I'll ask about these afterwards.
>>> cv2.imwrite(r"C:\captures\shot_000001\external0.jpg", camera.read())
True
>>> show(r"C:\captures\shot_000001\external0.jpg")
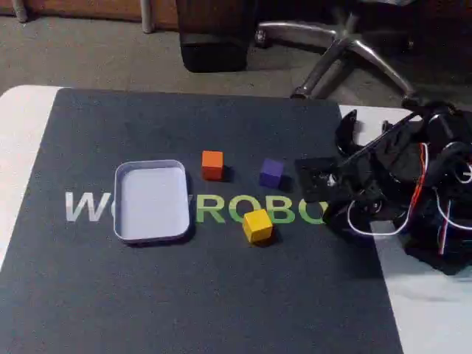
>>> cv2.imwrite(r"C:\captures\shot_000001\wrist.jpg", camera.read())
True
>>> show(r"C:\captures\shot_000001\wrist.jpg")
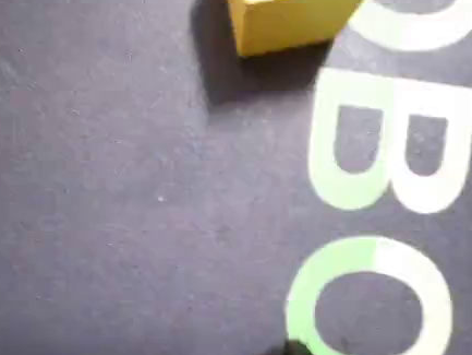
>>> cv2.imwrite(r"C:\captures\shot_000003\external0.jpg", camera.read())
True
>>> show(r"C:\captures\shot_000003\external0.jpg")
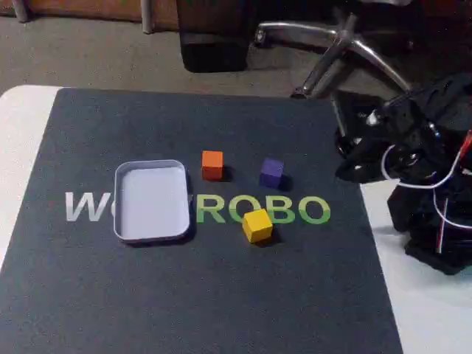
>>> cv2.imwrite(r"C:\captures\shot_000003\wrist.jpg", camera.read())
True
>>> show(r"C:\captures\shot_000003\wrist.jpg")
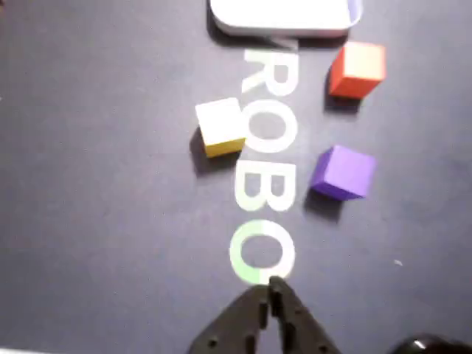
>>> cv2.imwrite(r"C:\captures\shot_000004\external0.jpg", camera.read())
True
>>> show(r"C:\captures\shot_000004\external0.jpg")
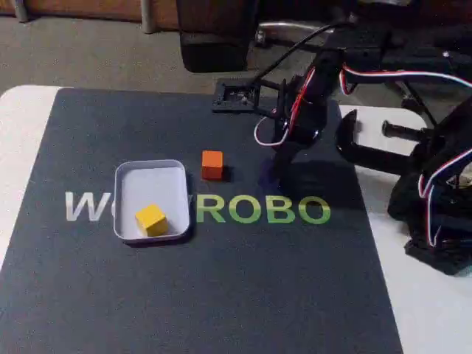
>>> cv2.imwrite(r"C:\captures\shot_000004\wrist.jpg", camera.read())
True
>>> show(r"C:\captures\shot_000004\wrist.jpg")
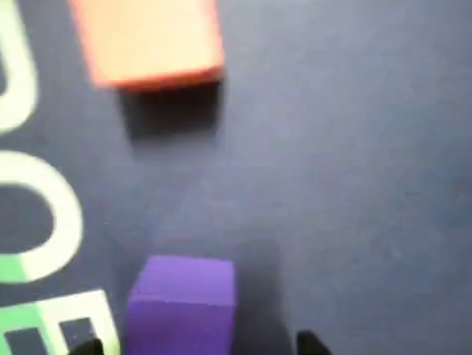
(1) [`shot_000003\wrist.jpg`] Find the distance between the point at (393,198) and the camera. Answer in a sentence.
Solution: The camera is 18.7 centimeters from the point at (393,198).
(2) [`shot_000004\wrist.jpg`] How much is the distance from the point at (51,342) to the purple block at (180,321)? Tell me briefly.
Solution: About 6.1 centimeters apart.
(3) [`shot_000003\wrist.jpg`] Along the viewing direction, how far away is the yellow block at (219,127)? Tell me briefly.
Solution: Estimated at 15.2 centimeters.
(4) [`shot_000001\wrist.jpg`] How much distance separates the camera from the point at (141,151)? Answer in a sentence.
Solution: That's 10.3 centimeters.
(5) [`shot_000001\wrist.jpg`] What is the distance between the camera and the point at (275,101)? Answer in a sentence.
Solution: I'd say 10.6 centimeters.
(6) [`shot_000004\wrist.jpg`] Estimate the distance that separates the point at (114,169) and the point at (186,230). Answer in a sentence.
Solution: The distance is about 2.8 centimeters.
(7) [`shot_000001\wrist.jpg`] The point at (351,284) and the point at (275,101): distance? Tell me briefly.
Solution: Just about 5.6 centimeters.
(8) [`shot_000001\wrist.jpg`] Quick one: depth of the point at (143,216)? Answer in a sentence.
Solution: I'd estimate 10.3 centimeters.
